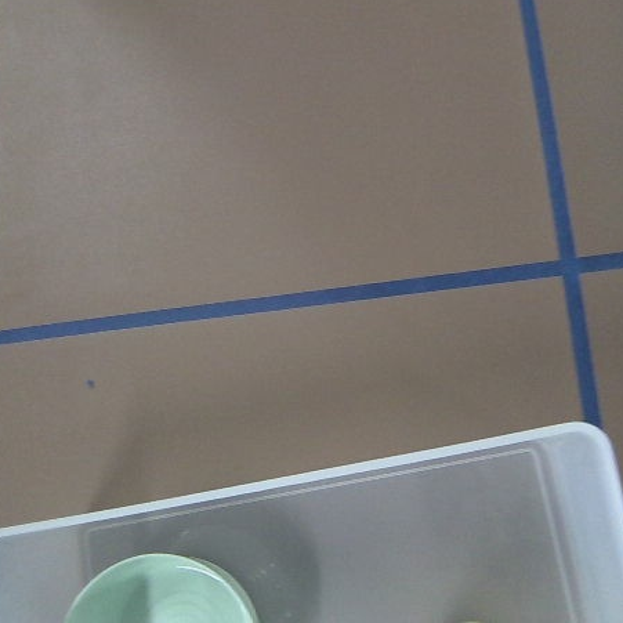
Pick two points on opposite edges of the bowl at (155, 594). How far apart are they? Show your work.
Actual span ≈ 9.2 cm
Edge pixels: (84, 588), (242, 588)
Span in pixels = 242 - 84 = 158 px
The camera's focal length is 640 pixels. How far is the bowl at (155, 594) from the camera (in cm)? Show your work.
Distance = focal length · actual span / span in pixels = 640 · 9.2 / 158 = 37.3 cm
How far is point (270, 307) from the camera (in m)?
0.422
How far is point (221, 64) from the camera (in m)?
0.458
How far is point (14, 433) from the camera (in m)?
0.429
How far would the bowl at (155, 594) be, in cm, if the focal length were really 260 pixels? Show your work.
Distance = focal length · actual span / span in pixels = 260 · 9.2 / 158 = 15.1 cm
